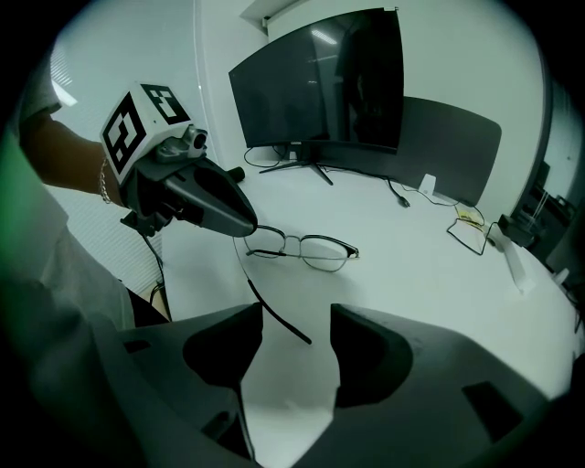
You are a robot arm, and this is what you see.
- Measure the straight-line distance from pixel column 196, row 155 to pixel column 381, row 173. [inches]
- Straight line: 19.3 inches.
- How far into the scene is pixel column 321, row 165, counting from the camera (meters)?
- It's roughly 0.529 meters from the lens.
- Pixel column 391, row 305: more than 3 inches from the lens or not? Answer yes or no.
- yes
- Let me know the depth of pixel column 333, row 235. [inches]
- 8.8 inches from the camera.
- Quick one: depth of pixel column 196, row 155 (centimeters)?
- The camera is 13.0 centimeters from pixel column 196, row 155.
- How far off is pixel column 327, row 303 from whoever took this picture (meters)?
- The camera is 0.138 meters from pixel column 327, row 303.
